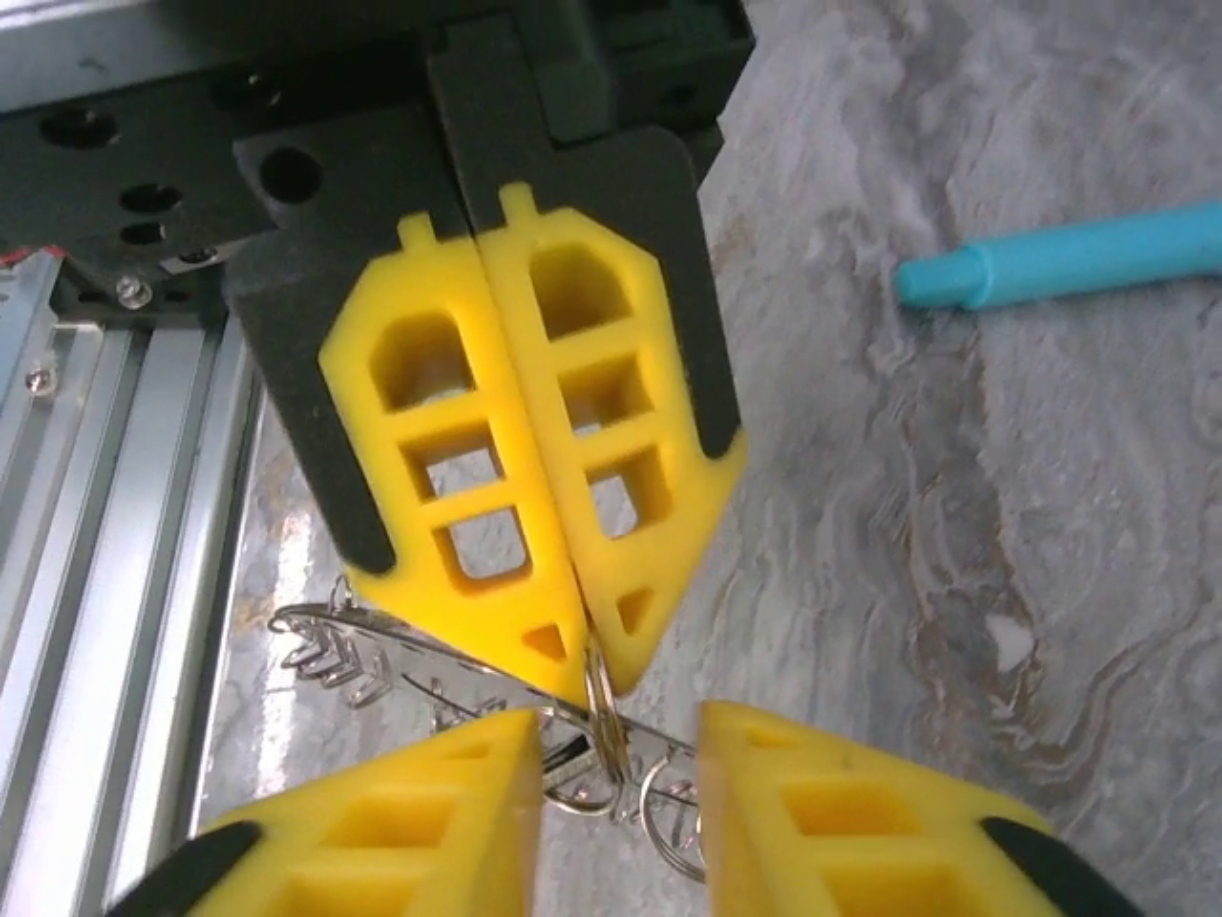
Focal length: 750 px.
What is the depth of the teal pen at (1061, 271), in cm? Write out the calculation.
Actual size ≈ 3.1 cm
Opposite edges: (1055, 228), (1065, 295)
Apparent size = √((1065 − 1055)² + (295 − 228)²) = 68 px
Distance from the camera = focal length × actual size / apparent size = 750 × 3.1 / 68 = 34.2 cm
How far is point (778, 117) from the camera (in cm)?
41.2
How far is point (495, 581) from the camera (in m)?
0.094
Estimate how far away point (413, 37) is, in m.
0.079
